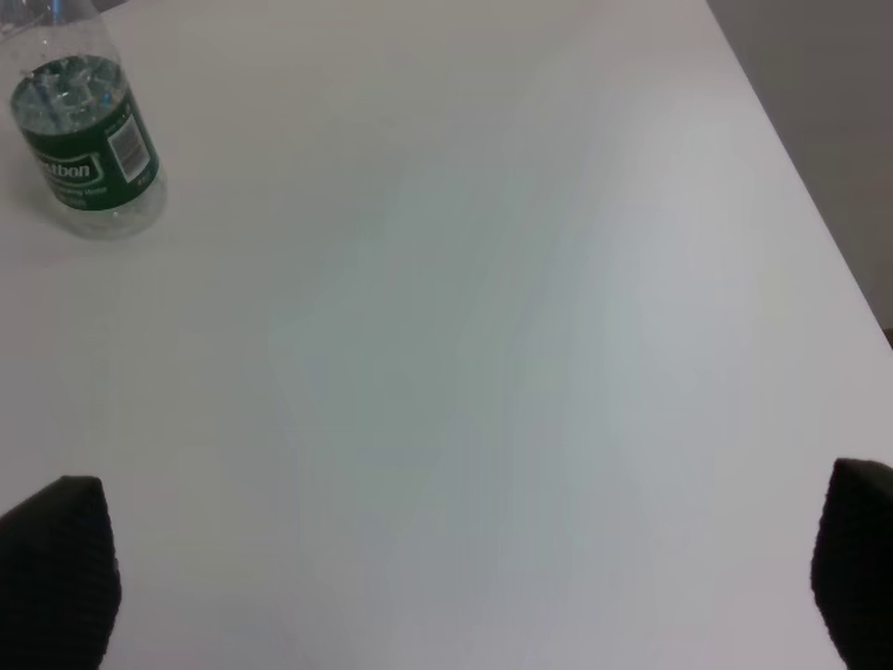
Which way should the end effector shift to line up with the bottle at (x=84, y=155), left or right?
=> Should be left.
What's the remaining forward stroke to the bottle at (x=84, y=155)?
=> Roughly 318 mm ahead of the tips.
